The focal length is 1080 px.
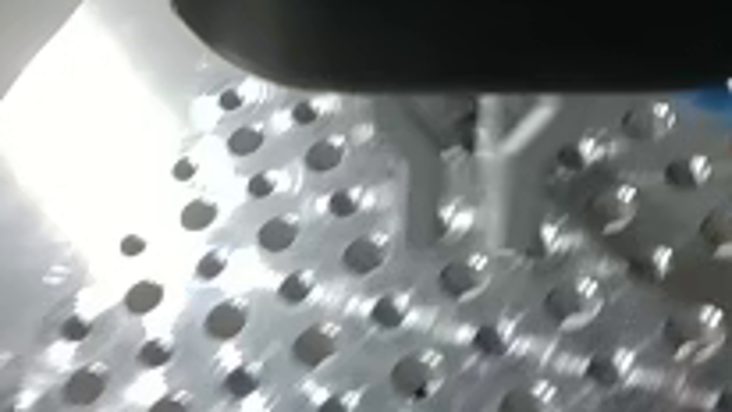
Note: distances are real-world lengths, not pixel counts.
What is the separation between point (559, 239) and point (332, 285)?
0.042 meters

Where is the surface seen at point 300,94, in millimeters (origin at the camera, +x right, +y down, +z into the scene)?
(-14, -24, 231)

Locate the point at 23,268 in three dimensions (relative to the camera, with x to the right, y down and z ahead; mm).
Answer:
(-71, 13, 224)

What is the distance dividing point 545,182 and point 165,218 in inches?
3.07

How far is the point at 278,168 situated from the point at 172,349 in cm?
4.3

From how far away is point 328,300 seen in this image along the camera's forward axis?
0.641 ft

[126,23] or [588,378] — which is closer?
[588,378]

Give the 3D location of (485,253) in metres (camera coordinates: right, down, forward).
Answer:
(0.021, 0.008, 0.190)

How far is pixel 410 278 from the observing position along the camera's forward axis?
0.193m

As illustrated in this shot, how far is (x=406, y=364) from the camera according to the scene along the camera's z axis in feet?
0.597

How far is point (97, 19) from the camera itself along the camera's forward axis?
0.271m

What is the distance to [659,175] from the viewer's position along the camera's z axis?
0.622 feet

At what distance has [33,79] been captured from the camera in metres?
0.263

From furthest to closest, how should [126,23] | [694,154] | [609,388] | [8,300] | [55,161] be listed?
[126,23]
[55,161]
[8,300]
[694,154]
[609,388]

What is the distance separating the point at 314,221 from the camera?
20.8cm

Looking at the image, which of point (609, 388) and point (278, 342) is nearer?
point (609, 388)

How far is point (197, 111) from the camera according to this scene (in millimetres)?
238

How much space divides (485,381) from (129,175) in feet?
0.316

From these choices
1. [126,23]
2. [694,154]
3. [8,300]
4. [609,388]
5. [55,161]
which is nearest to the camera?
[609,388]

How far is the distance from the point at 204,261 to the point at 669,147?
90 millimetres

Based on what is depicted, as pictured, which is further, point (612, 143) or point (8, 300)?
point (8, 300)

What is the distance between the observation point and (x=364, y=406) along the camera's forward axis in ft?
0.589

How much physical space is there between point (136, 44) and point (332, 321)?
4.02 inches
